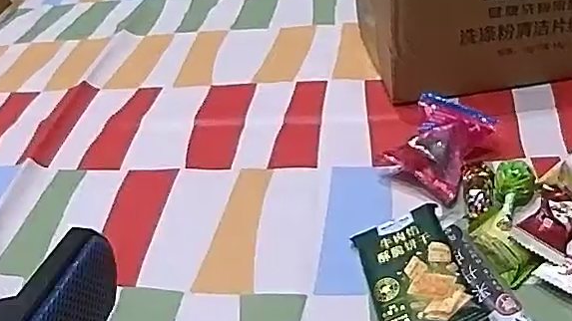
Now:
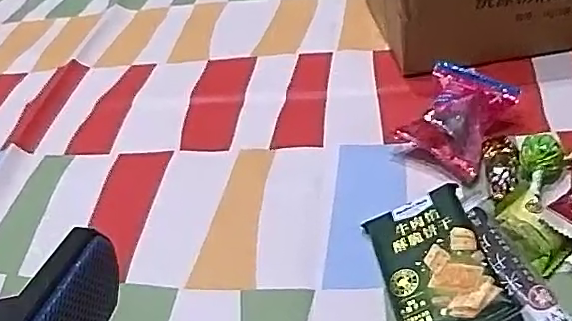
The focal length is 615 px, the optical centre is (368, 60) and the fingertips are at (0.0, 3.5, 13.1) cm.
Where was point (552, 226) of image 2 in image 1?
[520, 243]
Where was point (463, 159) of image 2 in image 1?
[443, 181]
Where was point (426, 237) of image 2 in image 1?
[407, 250]
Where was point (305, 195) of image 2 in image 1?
[300, 211]
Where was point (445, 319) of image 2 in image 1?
out of view
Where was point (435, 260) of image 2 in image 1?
[414, 270]
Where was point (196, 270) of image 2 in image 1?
[200, 276]
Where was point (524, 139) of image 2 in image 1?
[499, 164]
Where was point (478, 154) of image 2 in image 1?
[457, 177]
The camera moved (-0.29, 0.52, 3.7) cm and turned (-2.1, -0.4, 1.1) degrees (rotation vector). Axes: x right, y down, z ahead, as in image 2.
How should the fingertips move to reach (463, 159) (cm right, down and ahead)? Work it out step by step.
Match in image 1: (443, 181)
Lens distortion: small
Without the rotation = (443, 181) rotated by (2.1, 0.4, -1.1) degrees = (449, 156)
Disparity in x = 449 − 463 = -14 px
Pixels from centre = 449 − 368 = 81 px
Depth = (focal length × move right − pixels from centre × move ahead) ÷ disparity = (615 × (-0.29) − 81 × 3.7) ÷ (-14) = (-178.35 − 299.7) ÷ (-14) = -478.05 ÷ (-14) = 34.1 cm
Right of the camera ≈ 5.4 cm
Down from the camera ≈ 5.6 cm
From the fingertips = (right, down, depth) − fingertips = (5.4, 5.6, 34.1) − (0.0, 3.5, 13.1) = (5.4, 2.1, 21.0) cm
Between the fingers? no
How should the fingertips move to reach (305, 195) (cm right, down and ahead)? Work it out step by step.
Match in image 1: (300, 211)
Lens distortion: small
Without the rotation = (300, 211) rotated by (2.1, 0.4, -1.1) degrees = (308, 188)
Disparity in y = 188 − 195 = -7 px, too small to triangulate
Depth ≈ 33.5 cm
Right of the camera ≈ -3.5 cm
Down from the camera ≈ 7.6 cm
From the fingertips = (right, down, depth) − fingertips = (-3.5, 7.6, 33.5) − (0.0, 3.5, 13.1) = (-3.5, 4.1, 20.4) cm
Between the fingers? no
